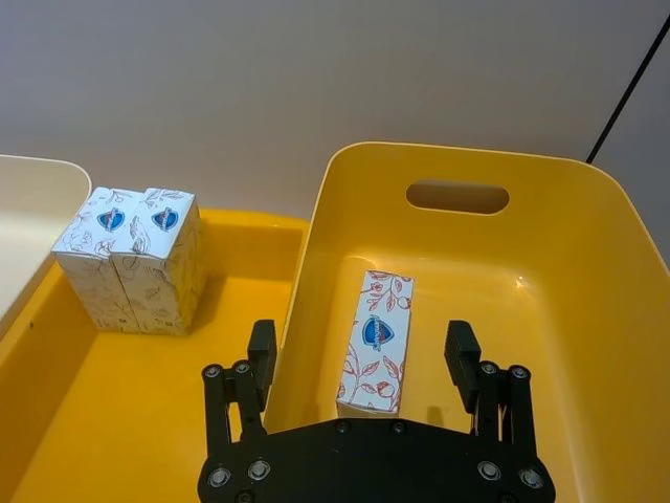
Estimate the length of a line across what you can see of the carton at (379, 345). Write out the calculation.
Real size ~ 3.6 cm
Endpoints: (348, 341), (406, 349)
Size in pixels = sqrt((406 - 348)**2 + (349 - 341)**2) = 59 px
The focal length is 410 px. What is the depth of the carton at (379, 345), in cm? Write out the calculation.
Distance from the camera = focal length * real size / size in pixels = 410 * 3.6 / 59 = 25.0 cm
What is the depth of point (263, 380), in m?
0.147
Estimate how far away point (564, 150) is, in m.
0.297
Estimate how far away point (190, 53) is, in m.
0.283
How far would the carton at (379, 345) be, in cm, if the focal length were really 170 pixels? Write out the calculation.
Distance from the camera = focal length * real size / size in pixels = 170 * 3.6 / 59 = 10.4 cm
